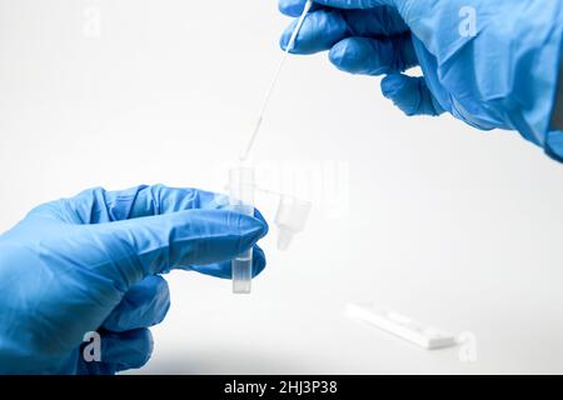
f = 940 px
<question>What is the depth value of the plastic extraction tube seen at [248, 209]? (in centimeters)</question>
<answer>43.1</answer>
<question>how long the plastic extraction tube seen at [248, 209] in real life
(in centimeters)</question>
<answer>5.8</answer>
